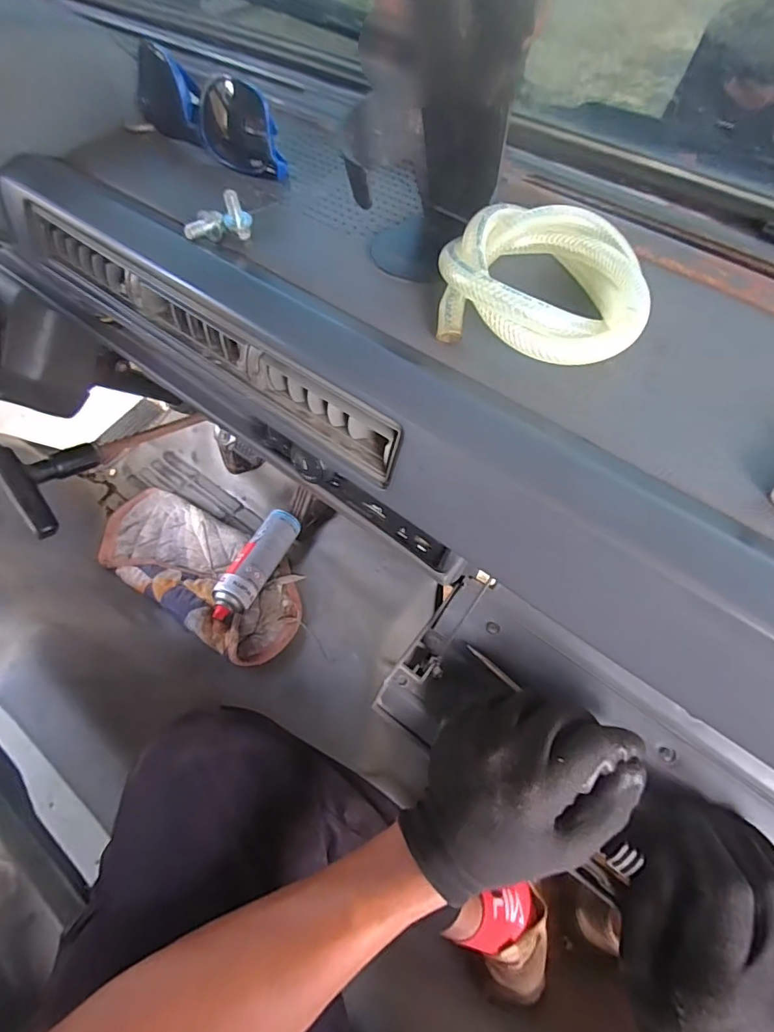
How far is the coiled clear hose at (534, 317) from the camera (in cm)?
26.1
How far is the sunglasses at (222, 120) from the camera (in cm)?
36.3
